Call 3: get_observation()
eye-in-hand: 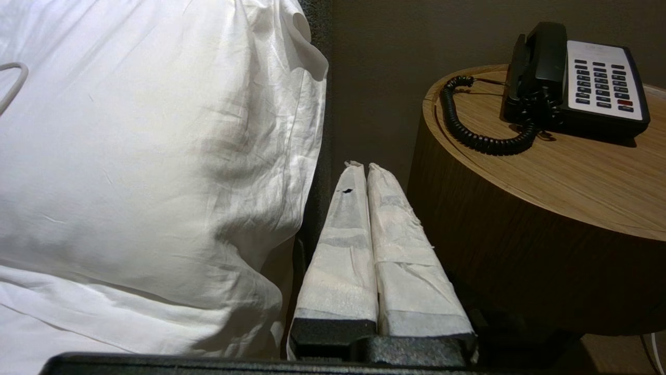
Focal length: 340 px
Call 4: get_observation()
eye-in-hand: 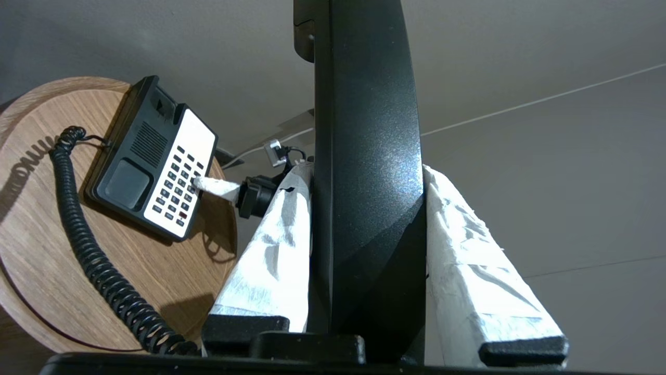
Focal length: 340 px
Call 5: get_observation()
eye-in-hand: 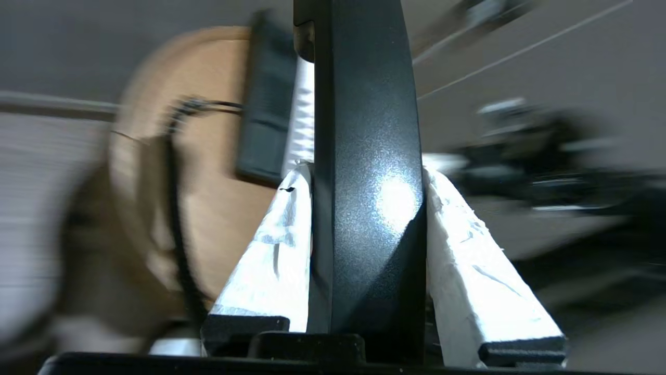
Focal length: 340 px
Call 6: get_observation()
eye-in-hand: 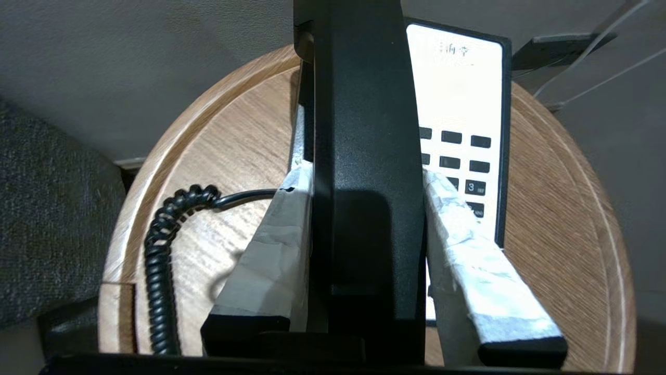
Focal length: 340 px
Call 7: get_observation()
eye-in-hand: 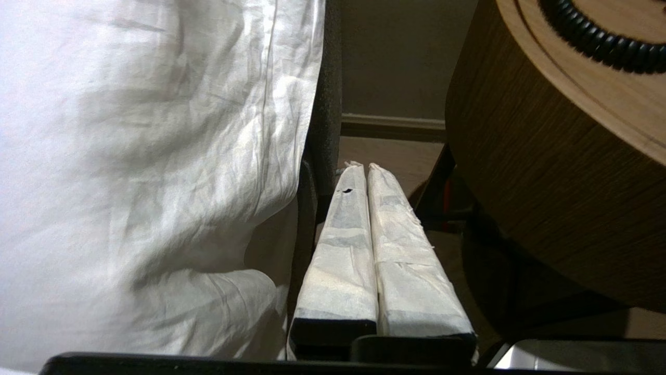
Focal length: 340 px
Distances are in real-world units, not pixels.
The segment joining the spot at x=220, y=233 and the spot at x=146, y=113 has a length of 2.9 inches.
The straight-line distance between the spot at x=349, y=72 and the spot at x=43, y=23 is 25.9 inches.
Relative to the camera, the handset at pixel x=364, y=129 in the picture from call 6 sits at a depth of 3.9 inches.
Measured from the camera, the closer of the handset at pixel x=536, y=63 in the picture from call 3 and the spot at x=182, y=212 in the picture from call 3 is the spot at x=182, y=212 in the picture from call 3.
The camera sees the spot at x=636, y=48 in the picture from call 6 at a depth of 28.5 inches.
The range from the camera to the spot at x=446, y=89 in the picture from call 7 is 30.1 inches.
